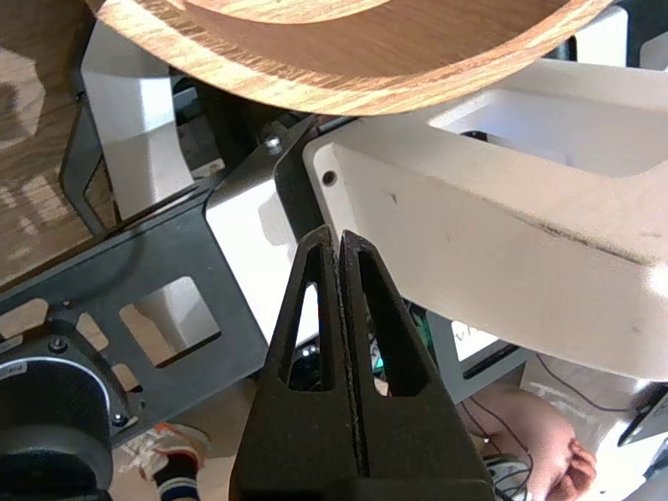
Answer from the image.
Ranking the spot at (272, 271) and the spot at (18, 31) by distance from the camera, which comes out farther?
spot at (18, 31)
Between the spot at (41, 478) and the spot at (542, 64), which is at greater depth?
spot at (542, 64)
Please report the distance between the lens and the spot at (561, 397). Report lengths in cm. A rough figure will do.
103
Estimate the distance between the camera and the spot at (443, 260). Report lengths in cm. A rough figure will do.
30
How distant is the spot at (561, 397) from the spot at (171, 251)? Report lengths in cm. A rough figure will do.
95
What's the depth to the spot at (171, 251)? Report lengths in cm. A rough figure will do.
33
